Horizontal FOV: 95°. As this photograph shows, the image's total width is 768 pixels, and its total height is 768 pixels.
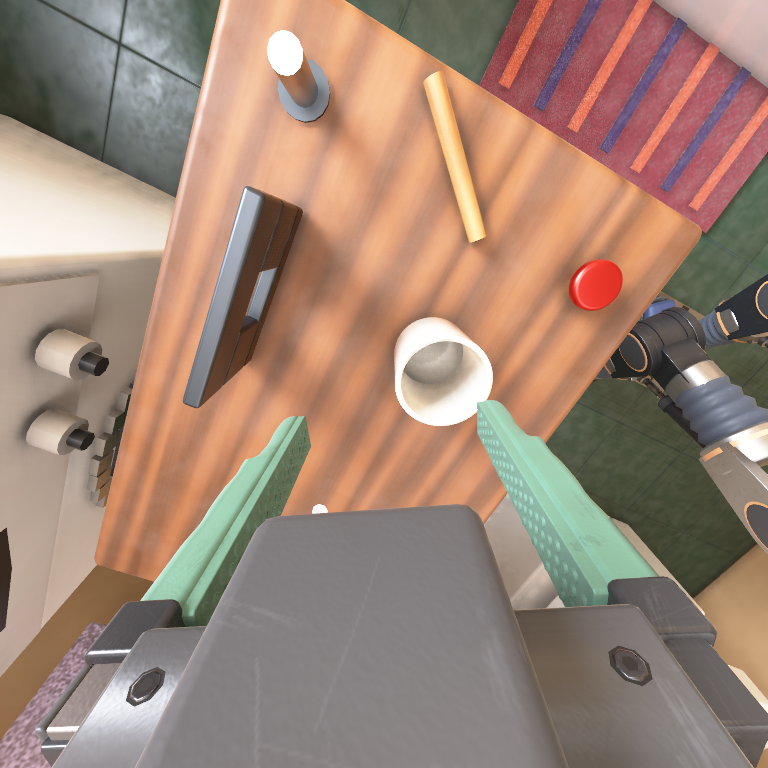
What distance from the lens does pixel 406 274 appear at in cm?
29.4

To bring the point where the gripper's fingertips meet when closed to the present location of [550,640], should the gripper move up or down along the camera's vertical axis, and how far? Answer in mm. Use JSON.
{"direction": "down", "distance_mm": 18}

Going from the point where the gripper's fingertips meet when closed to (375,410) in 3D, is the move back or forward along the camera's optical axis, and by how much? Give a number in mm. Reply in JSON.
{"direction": "forward", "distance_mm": 175}

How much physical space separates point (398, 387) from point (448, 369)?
0.087m

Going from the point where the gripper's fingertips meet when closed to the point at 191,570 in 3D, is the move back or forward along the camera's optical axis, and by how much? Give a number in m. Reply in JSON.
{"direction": "back", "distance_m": 0.085}

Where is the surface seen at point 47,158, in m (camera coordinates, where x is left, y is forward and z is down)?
(0.651, 0.676, -0.436)

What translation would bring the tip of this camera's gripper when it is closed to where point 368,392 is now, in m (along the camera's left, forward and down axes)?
(0.019, 0.167, -0.011)

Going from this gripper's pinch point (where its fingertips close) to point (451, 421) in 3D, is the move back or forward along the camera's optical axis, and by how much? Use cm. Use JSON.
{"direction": "forward", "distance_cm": 9.4}

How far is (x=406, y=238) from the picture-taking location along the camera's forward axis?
0.283 meters

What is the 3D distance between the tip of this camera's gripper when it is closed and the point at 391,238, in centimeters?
18.0

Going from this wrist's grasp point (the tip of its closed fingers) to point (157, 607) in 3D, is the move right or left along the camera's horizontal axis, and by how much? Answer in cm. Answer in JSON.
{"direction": "left", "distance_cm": 5.0}

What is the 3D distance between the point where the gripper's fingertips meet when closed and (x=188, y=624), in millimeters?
109

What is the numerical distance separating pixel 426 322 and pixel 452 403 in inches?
2.73

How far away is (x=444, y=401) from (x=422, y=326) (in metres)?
0.065

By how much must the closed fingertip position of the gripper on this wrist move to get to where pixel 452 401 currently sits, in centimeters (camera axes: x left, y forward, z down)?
(-5.2, 11.8, -0.5)

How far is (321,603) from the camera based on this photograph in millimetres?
36

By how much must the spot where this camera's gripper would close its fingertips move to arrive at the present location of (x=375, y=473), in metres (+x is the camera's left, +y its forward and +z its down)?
(0.013, 0.203, 0.076)

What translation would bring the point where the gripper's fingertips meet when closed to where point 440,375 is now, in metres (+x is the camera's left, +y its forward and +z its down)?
(-0.048, 0.155, -0.027)

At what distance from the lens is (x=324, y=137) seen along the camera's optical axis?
0.257 m

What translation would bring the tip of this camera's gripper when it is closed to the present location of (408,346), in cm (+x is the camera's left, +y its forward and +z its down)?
(-1.4, 8.5, -4.6)
